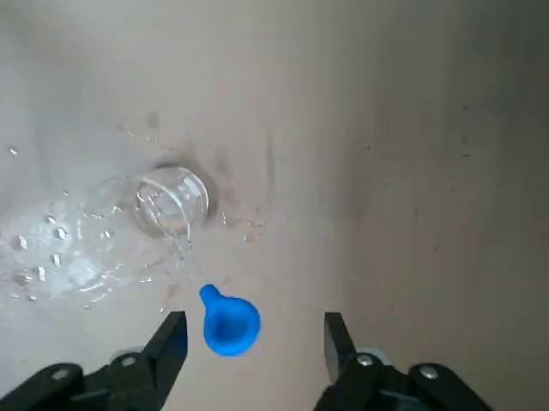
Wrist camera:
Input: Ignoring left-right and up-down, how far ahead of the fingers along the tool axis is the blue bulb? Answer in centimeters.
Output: roughly 5.5cm
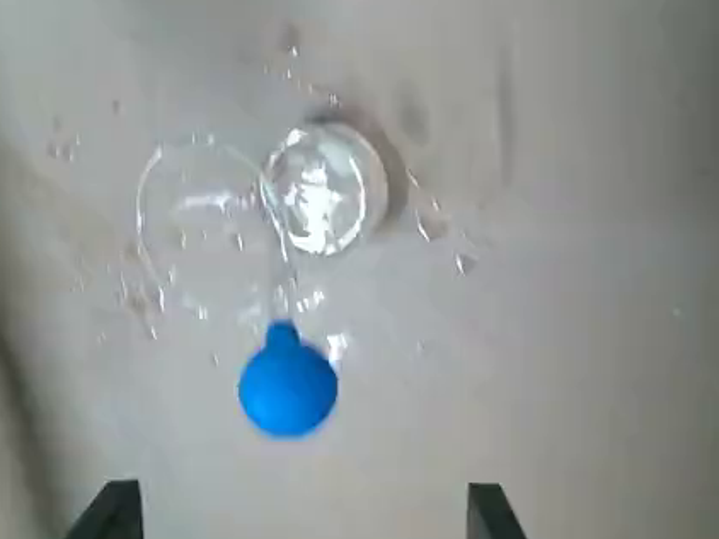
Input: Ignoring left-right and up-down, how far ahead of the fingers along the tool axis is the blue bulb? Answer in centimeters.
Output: roughly 8.5cm
